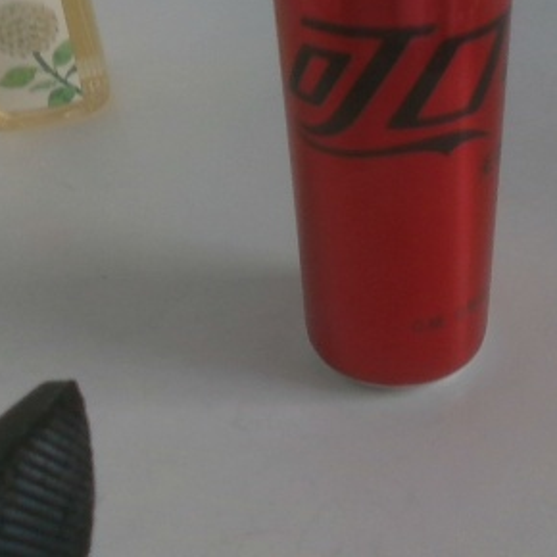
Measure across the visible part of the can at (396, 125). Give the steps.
Actual span ≈ 5.3 cm
Edge pixels: (289, 125), (500, 125)
Span in pixels = 500 - 289 = 211 px
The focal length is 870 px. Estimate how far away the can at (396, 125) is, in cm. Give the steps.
Depth = focal length × actual span / span in pixels = 870 × 5.3 / 211 = 21.9 cm
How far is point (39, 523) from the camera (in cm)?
9.8
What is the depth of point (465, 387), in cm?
25.9
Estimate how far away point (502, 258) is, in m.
0.305
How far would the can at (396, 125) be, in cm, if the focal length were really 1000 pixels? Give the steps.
Depth = focal length × actual span / span in pixels = 1000 × 5.3 / 211 = 25.1 cm
